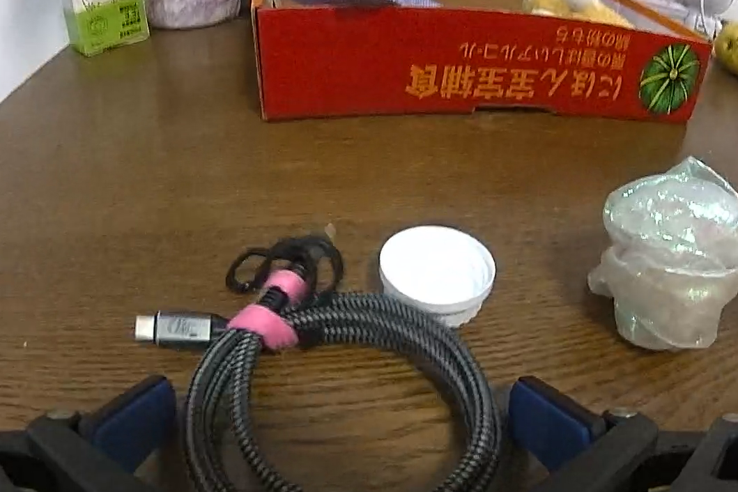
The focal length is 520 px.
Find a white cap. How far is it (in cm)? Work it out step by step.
Location: (437, 272)
Edges: (384, 242), (488, 295)
Apparent span = √((488 − 384)² + (295 − 242)²) = 117 px
Actual span ≈ 4.3 cm
Distance = focal length × actual span / apparent span = 520 × 4.3 / 117 = 19.1 cm
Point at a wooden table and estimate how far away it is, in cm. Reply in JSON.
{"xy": [68, 210], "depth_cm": 24.3}
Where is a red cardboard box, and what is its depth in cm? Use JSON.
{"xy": [472, 70], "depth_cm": 29.9}
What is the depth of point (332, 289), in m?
0.189
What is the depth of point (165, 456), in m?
0.139
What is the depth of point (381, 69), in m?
0.293
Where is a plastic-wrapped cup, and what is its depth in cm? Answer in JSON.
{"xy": [674, 255], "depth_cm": 14.6}
